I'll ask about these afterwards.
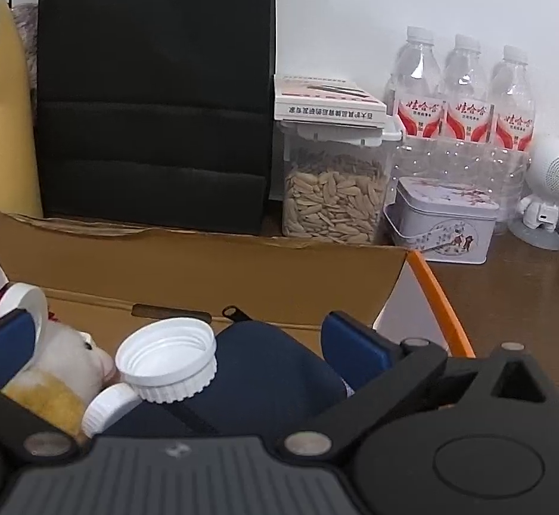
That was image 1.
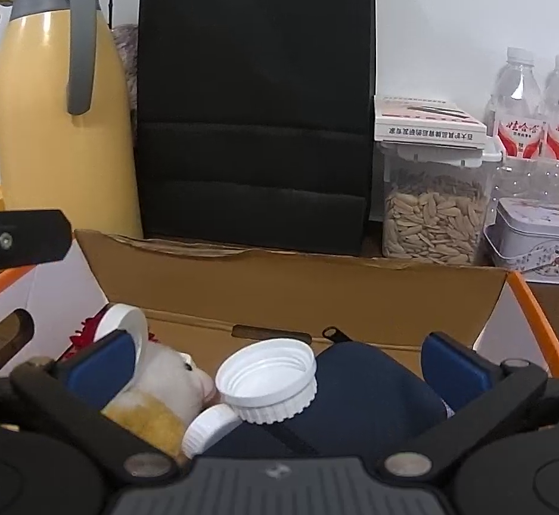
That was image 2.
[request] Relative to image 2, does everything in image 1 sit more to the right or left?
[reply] Left.
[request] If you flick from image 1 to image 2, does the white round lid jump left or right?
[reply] Right.
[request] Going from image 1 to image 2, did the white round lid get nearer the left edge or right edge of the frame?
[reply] Right edge.
